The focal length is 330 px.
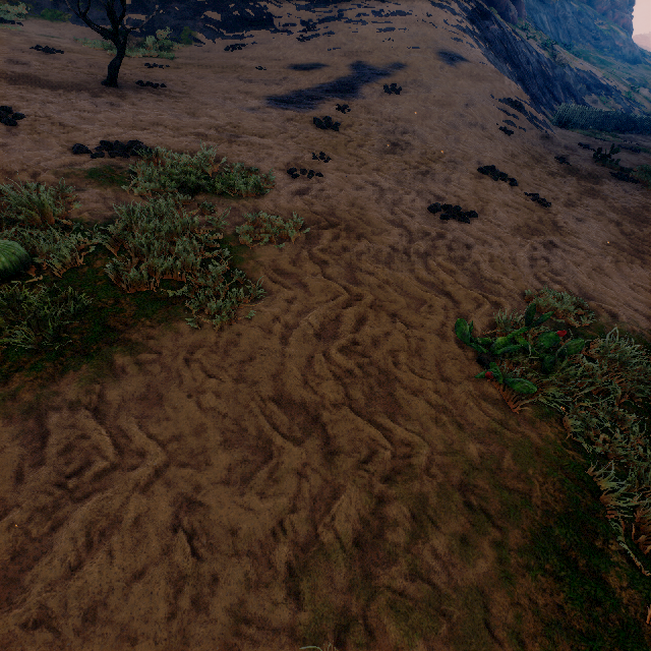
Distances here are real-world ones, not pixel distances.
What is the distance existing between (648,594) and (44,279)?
3950 mm

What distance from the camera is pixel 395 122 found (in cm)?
837

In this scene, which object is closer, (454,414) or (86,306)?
(454,414)

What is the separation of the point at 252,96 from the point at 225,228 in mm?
7427

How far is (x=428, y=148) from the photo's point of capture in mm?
7391

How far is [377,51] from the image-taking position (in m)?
12.1

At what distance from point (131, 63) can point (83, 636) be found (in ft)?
44.5

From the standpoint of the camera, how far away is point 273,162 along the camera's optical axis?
5184 mm

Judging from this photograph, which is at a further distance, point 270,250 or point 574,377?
point 270,250

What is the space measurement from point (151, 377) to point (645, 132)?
110 ft

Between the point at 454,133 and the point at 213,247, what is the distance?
322 inches

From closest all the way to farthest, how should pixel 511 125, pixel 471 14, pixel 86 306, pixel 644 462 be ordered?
pixel 644 462 < pixel 86 306 < pixel 511 125 < pixel 471 14

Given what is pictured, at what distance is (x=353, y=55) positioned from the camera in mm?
11797

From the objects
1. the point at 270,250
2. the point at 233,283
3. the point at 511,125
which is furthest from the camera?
the point at 511,125

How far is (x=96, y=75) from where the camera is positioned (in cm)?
796

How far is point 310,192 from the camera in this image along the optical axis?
4.48m

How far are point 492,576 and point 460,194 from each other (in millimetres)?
5463

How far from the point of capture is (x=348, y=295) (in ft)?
9.32

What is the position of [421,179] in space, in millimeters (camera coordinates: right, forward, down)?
(1713, 5801, -2601)

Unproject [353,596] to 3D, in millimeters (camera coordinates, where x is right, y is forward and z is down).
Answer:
(114, 1329, 1107)

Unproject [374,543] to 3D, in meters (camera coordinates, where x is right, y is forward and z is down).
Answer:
(0.22, 1.48, 0.99)

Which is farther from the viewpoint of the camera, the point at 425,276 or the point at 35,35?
the point at 35,35

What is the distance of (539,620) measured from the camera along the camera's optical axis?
1358 millimetres
